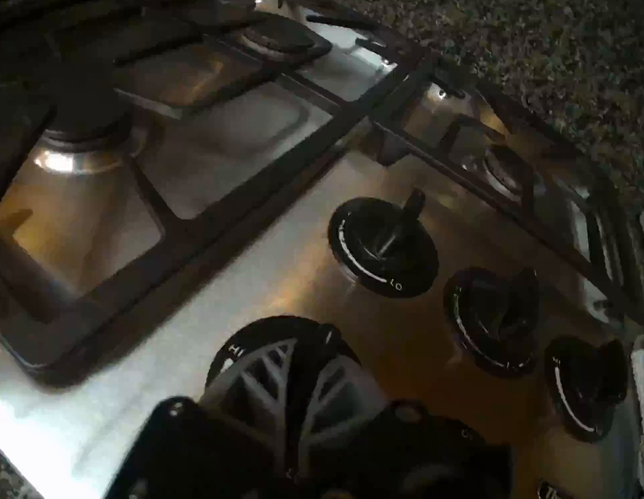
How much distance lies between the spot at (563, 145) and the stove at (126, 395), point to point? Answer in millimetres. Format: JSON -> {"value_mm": 478}
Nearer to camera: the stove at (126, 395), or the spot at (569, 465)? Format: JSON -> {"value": "stove at (126, 395)"}
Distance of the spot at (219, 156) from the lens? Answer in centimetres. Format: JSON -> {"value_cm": 22.2}
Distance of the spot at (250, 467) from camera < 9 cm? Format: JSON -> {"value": true}
